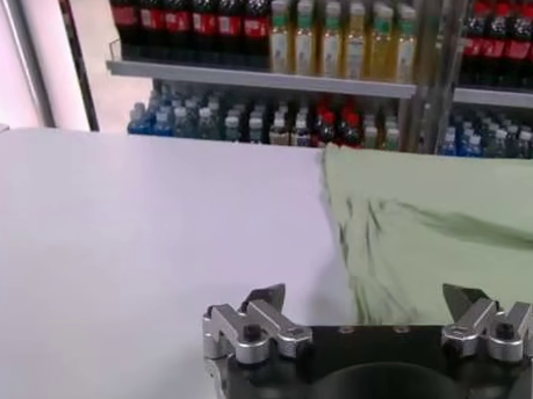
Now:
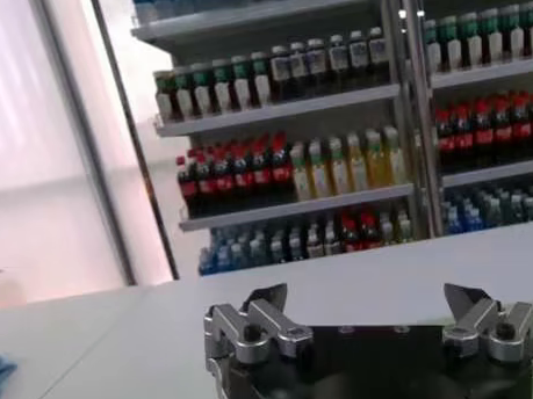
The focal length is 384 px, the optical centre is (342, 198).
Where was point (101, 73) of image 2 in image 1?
out of view
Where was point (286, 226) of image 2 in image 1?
[248, 101]
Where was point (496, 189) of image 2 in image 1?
[503, 120]
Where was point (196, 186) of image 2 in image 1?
[137, 15]
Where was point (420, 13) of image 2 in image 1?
out of view
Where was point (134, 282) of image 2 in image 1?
[52, 122]
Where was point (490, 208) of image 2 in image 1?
[494, 139]
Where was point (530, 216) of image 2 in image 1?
[532, 159]
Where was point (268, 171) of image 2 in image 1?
[239, 20]
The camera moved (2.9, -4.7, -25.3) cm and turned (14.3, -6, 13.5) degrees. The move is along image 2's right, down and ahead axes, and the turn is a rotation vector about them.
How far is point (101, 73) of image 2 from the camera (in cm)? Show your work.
In image 1: out of view, so can't triangulate
Estimated depth ~ 191.8 cm
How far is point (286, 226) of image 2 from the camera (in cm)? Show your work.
In image 1: (248, 101)
Lens distortion: small
With the camera's turn undone = (248, 101) rotated by (-14.3, 6, -13.5) degrees = (283, 218)
Disparity in y = 218 - 226 = -8 px, too small to triangulate
Estimated depth ~ 166.7 cm
